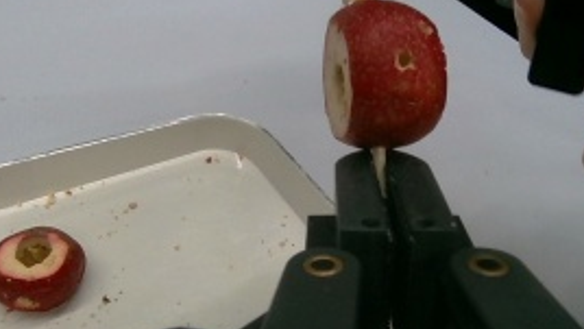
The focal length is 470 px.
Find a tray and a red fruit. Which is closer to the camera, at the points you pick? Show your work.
Tray: pixel (184, 199), depth: about 21.4 cm
Red fruit: pixel (35, 264), depth: about 15.7 cm
Comparison: 15.7 < 21.4
Answer: red fruit
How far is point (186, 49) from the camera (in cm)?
30.9
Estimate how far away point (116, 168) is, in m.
0.214
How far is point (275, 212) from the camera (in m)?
0.223
